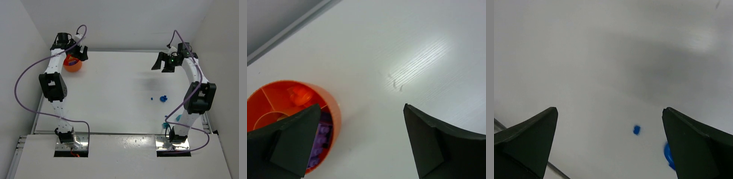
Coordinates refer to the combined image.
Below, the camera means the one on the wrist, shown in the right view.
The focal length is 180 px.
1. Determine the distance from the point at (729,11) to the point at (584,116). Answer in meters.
~0.326 m.
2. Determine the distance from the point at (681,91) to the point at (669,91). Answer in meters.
~0.019 m.
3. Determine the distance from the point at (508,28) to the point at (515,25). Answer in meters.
~0.032 m.
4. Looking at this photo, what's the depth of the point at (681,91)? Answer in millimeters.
~284 mm.
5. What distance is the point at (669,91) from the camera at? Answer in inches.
~11.6 in.
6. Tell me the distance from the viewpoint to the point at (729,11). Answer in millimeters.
~228 mm.
